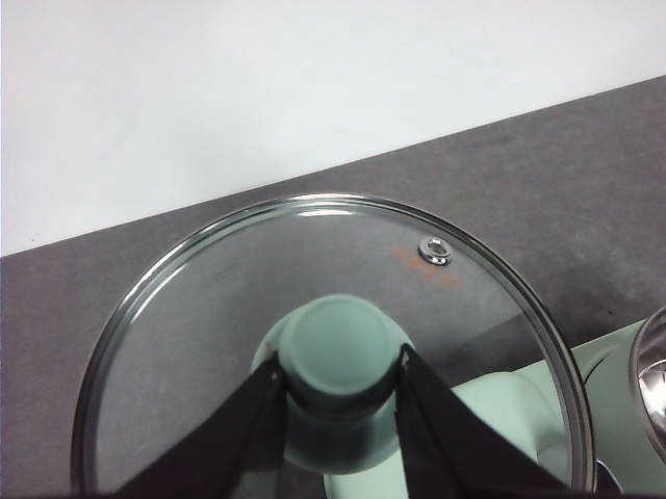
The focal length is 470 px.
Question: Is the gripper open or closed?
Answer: Closed on the knob

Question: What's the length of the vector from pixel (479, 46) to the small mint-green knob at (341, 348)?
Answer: 500 mm

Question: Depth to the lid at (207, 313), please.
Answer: 174 mm

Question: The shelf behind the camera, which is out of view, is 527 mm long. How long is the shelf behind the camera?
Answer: The shelf behind the camera is 527 mm long.

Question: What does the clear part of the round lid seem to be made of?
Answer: It seems to be made of glass.

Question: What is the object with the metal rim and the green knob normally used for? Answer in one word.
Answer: Covering

